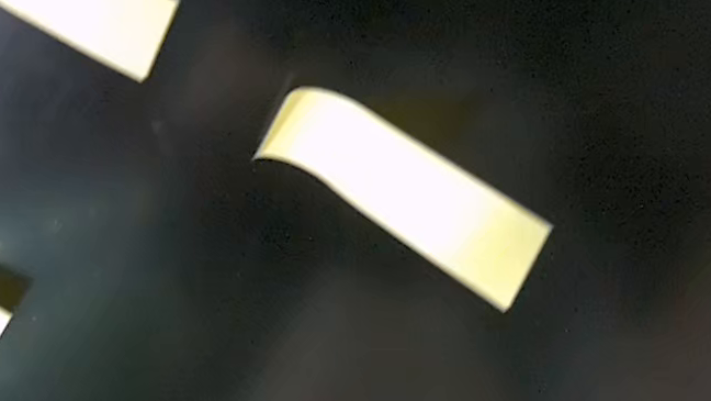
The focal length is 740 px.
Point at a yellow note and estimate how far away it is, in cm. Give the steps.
Position in the image: (454, 220)
Edge pixels: (279, 112), (530, 269)
Span in pixels = sqrt((530 - 279)**2 + (269 - 112)**2) = 296 px
True span ~ 7.0 cm
Distance from the camera = focal length * true span / span in pixels = 740 * 7.0 / 296 = 17.5 cm
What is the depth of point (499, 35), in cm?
17.3
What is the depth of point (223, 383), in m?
0.22
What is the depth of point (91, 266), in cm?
20.1
